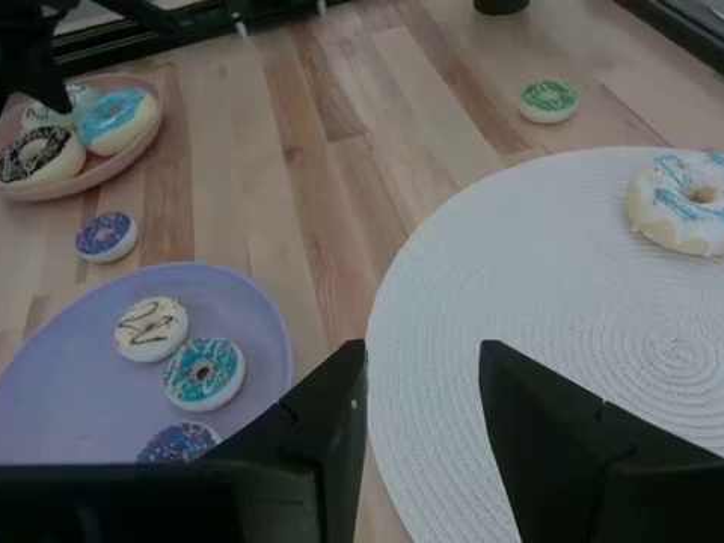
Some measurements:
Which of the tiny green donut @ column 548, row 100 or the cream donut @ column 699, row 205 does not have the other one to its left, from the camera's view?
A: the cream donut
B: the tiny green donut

B: the tiny green donut

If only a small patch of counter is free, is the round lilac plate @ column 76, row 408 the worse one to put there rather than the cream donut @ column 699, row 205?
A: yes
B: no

A: yes

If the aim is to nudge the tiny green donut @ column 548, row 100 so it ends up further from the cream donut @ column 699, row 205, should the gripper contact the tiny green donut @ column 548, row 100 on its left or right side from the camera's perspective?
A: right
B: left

A: right

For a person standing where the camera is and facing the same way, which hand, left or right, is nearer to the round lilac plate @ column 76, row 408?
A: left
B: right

A: left

